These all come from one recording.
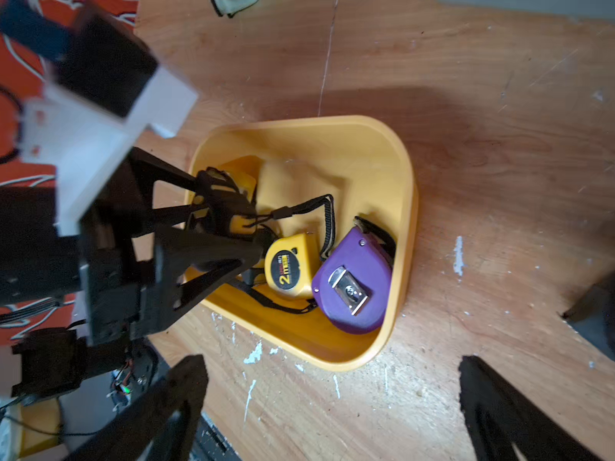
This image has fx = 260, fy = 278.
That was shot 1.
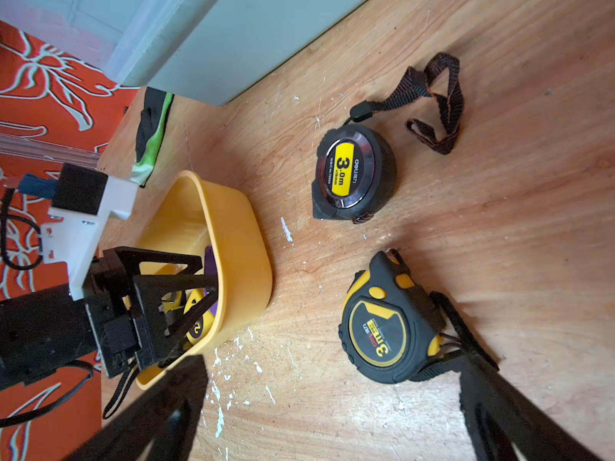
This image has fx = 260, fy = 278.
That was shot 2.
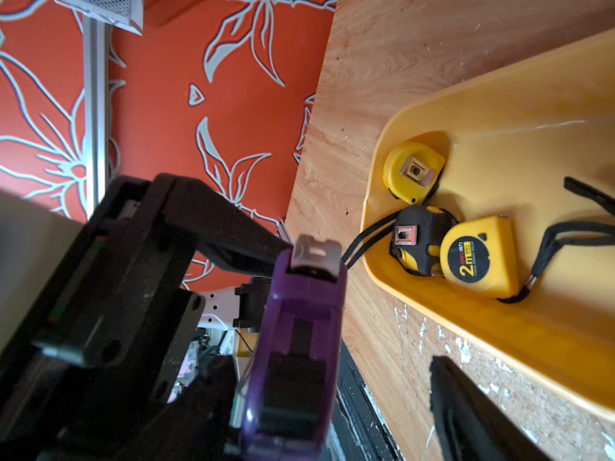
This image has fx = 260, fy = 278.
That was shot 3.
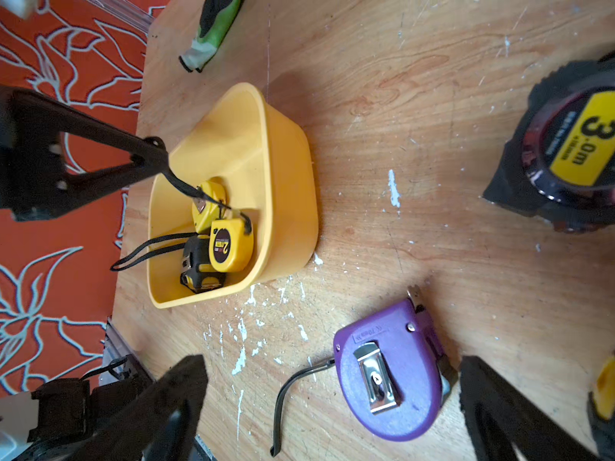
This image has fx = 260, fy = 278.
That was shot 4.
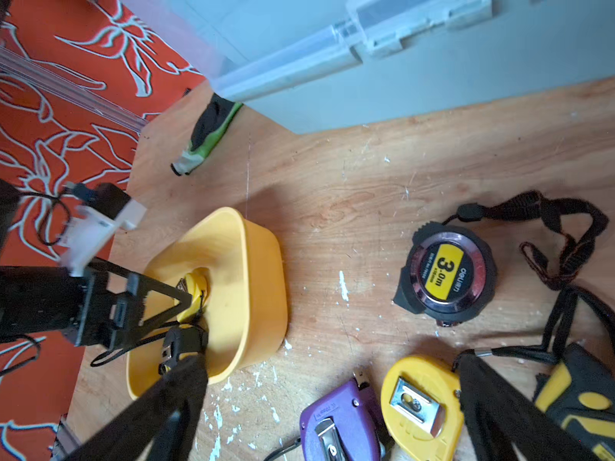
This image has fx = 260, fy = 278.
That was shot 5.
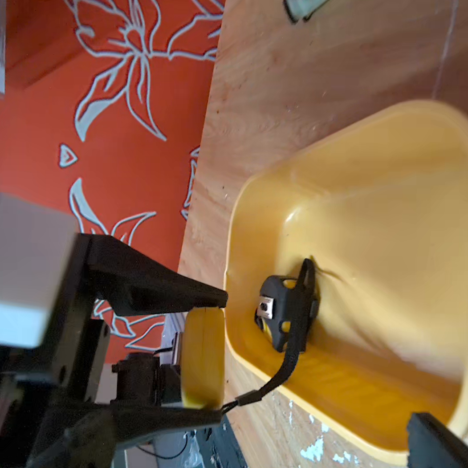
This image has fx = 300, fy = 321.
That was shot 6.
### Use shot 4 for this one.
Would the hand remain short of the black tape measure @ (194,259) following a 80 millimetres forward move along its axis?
yes

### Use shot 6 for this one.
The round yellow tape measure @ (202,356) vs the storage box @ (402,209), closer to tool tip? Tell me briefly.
Pretty sure it's the round yellow tape measure.

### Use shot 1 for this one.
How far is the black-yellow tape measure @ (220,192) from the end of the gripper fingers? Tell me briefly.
Estimated at 161 millimetres.

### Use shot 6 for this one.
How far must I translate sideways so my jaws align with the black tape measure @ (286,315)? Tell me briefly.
Close to 17 millimetres right.

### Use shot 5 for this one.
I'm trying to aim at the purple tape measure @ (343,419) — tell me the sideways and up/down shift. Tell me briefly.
Shift 4 millimetres right and 121 millimetres down.

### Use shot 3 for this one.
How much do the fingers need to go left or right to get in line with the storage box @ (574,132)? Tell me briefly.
It comes to 166 millimetres right.

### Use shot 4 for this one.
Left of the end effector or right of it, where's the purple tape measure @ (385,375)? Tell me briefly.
right

